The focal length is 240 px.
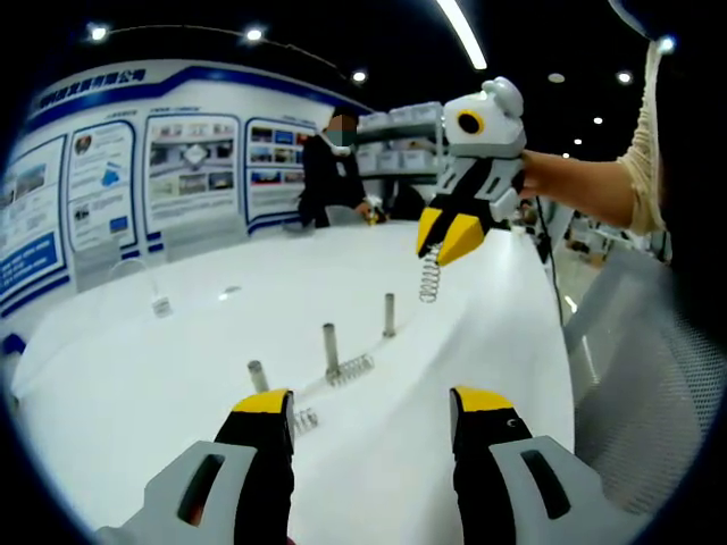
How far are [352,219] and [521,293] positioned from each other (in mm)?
1264

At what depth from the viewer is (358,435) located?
0.538ft

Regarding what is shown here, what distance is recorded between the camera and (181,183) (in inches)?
58.27

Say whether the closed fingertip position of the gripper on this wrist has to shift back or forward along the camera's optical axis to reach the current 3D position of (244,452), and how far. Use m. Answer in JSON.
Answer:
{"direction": "back", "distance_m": 0.061}

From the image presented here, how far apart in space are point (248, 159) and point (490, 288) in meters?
2.384

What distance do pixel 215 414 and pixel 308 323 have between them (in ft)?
0.643

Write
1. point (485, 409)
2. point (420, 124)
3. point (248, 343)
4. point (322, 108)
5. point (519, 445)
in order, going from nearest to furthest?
point (519, 445), point (485, 409), point (248, 343), point (420, 124), point (322, 108)

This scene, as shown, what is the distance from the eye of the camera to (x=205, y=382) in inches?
8.01

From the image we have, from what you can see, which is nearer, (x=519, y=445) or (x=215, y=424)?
(x=519, y=445)

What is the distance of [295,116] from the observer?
222.4 cm

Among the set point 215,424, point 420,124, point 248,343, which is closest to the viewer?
point 215,424

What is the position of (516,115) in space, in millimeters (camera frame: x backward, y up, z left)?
(-155, 154, -141)

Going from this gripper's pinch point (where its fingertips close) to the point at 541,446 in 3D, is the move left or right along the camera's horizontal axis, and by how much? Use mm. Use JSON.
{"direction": "right", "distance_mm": 50}

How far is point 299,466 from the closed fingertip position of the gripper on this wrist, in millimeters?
97

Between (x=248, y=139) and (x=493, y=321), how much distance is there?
2515 mm

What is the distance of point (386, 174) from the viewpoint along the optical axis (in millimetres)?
2642

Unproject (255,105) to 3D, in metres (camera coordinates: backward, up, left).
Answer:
(-1.786, 1.769, 1.139)

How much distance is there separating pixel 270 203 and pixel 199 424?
8.233ft

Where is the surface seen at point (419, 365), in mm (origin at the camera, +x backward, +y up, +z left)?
(-250, -96, -59)

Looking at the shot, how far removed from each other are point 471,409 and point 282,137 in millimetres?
2807

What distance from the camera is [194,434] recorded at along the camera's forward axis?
137 mm

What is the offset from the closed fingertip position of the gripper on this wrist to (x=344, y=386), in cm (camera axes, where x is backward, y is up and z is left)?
(-10.5, -4.8, 2.5)

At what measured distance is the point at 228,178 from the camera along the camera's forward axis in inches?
73.07

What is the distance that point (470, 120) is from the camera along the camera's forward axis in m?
0.170

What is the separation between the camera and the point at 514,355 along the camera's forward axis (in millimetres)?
246

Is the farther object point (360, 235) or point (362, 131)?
point (362, 131)

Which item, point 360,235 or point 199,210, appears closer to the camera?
point 360,235
